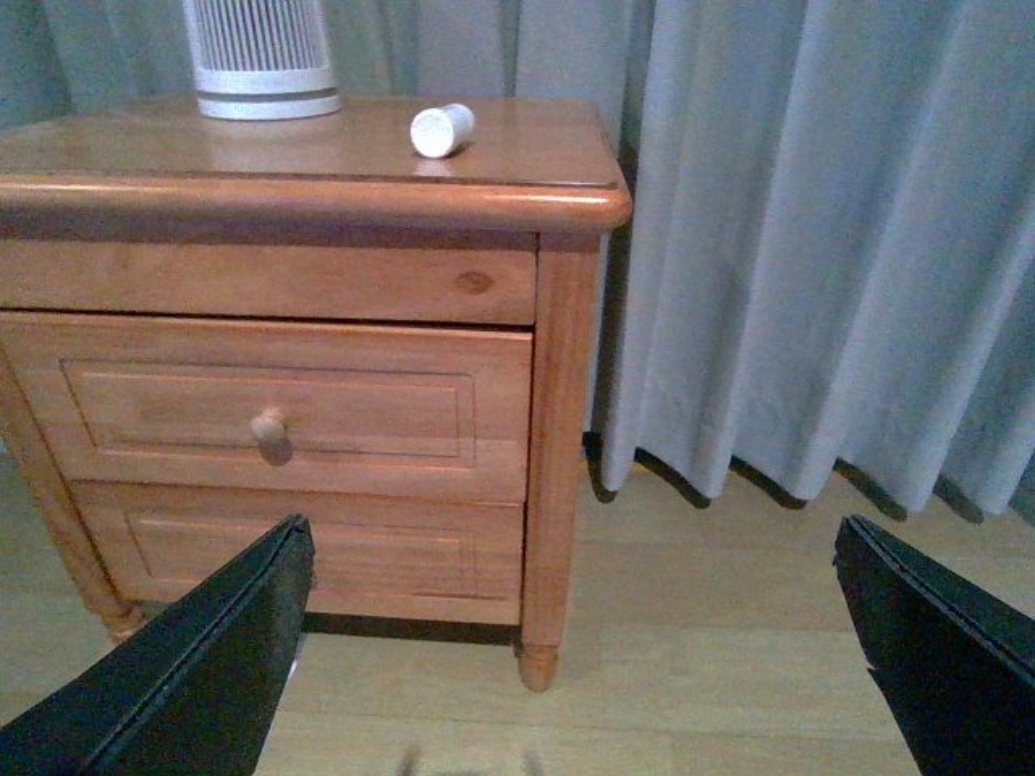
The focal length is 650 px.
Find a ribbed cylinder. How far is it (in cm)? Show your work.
Pixel: (261, 67)
Edges: (191, 60), (330, 60)
Span in pixels = 330 − 191 = 139 px
Physical span ≈ 11.8 cm
Depth = focal length × physical span / span in pixels = 650 × 11.8 / 139 = 55.2 cm
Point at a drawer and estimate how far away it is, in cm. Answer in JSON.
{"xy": [277, 413], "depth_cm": 47.5}
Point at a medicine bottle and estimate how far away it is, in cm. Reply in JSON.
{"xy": [440, 128], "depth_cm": 41.7}
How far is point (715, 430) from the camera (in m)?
0.832
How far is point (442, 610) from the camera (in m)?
0.594
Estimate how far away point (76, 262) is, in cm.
42.3
